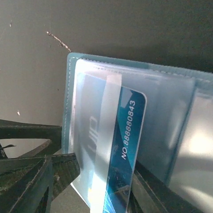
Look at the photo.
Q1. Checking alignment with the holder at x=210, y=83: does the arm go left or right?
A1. right

